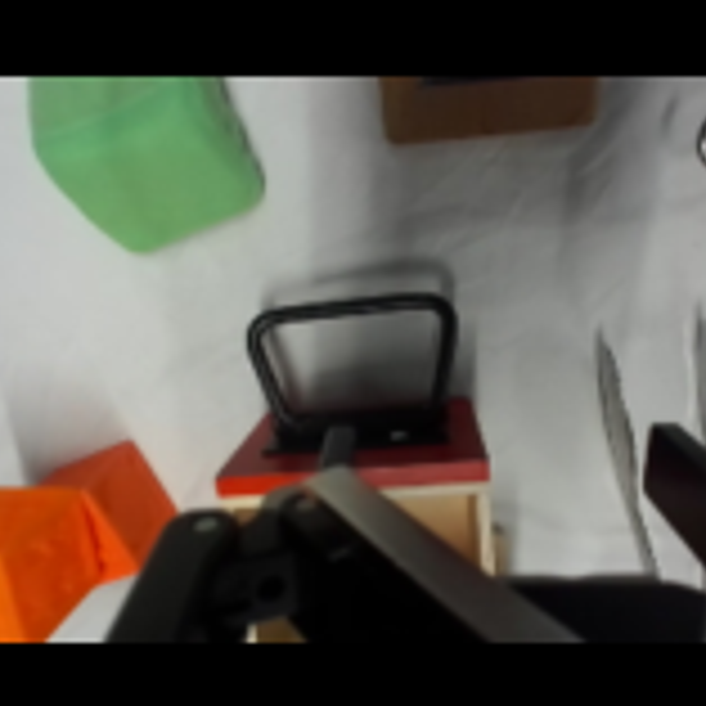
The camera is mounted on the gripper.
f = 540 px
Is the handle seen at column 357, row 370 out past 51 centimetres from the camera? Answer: No
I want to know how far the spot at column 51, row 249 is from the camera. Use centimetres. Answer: It's roughly 30.5 centimetres from the lens.
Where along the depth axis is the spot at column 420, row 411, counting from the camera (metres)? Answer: About 0.264 metres from the camera.
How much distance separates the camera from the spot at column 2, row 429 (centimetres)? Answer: Its depth is about 34.2 centimetres.
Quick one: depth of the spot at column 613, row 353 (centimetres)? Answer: Looks like 29.2 centimetres.
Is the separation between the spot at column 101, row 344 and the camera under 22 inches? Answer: Yes
